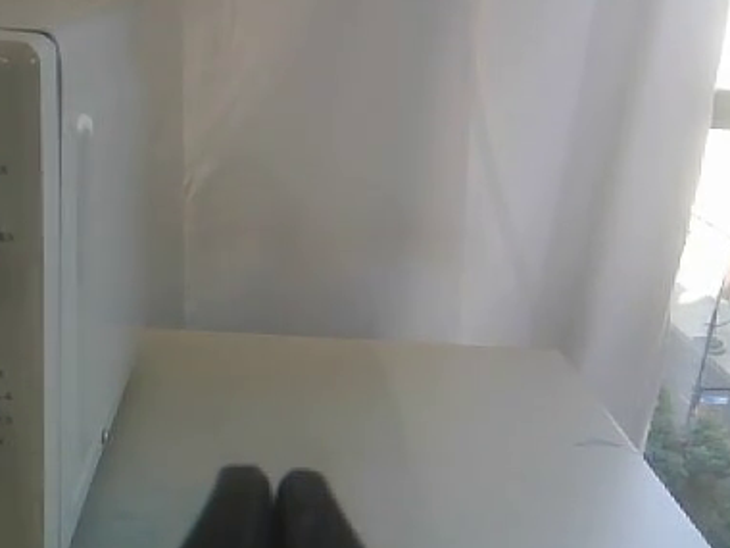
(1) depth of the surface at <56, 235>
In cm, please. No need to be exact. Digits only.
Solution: 35
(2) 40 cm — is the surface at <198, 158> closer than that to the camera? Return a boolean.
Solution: false
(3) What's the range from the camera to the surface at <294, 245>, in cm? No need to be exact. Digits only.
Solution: 70
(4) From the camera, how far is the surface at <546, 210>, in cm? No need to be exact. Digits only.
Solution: 72
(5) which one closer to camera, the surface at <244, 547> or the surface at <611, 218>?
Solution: surface at <244, 547>
